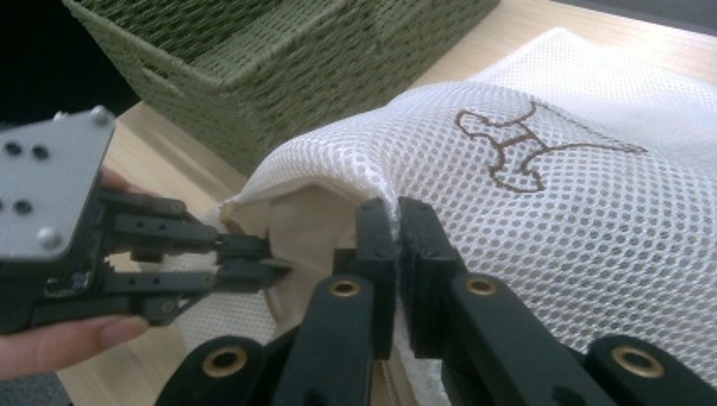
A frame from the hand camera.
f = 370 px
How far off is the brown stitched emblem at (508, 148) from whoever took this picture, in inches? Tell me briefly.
I'd say 6.6 in.
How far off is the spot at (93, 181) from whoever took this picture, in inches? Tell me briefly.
I'd say 5.0 in.
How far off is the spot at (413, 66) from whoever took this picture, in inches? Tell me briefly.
I'd say 14.7 in.
